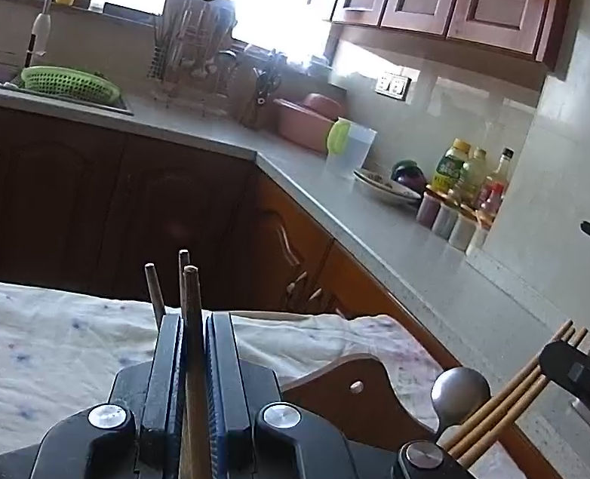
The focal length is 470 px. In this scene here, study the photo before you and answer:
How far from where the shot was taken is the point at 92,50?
4.616ft

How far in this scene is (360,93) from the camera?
1.831 meters

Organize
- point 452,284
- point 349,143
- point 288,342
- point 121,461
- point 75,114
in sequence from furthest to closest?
point 349,143
point 75,114
point 452,284
point 288,342
point 121,461

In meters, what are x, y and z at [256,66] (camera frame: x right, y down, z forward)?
(-0.118, -0.600, 1.547)

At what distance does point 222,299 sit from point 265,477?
1.235 m

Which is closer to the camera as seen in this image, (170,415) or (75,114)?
(170,415)

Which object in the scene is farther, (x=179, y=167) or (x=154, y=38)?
(x=154, y=38)

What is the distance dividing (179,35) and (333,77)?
2.772 feet

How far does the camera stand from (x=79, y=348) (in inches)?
15.07

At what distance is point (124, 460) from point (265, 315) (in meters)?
0.501

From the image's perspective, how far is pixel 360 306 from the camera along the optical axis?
0.810 metres

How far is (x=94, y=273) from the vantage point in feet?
4.026

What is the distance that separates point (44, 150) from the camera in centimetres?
102.3

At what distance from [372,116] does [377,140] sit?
0.396 ft

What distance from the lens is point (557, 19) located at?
789 millimetres

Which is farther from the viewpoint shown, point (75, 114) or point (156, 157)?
point (156, 157)

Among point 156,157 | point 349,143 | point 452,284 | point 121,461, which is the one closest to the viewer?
point 121,461

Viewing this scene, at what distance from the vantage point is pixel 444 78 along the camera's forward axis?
4.681 feet

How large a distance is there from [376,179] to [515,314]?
2.121 feet

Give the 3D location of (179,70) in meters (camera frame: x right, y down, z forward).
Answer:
(-0.364, -0.552, 1.415)

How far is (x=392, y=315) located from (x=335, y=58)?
1.581m

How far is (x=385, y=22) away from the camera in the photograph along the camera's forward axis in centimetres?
126.2

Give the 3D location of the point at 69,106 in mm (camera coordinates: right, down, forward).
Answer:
(-542, -325, 1006)
